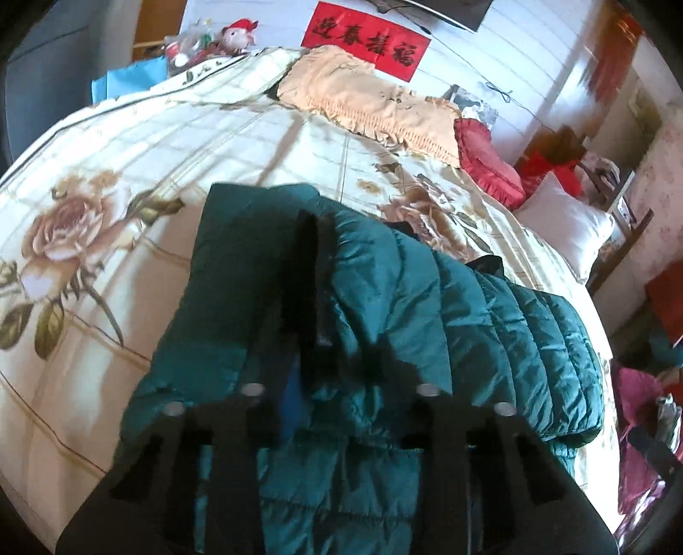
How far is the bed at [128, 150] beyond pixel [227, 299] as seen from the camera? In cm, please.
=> 13.0
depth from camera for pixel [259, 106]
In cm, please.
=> 54.9
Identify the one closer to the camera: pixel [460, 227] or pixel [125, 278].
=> pixel [125, 278]
